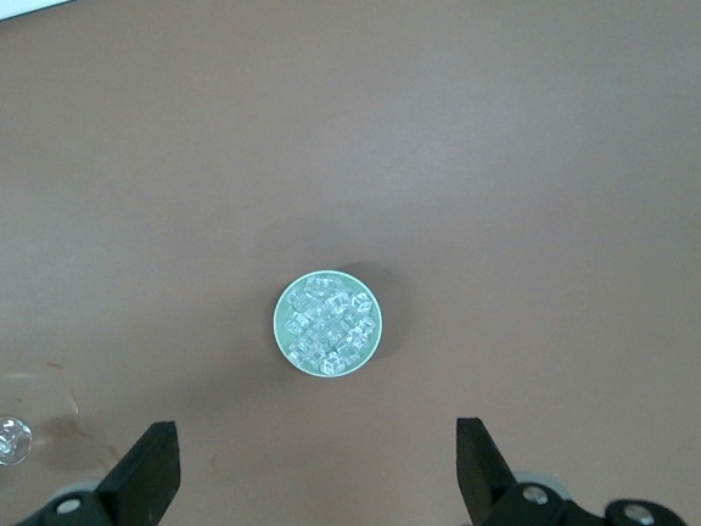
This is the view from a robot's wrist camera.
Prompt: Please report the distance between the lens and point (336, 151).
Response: 610 mm

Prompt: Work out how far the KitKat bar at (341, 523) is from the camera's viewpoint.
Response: I don't see the KitKat bar anywhere in the frame.

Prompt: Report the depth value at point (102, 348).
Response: 647 mm

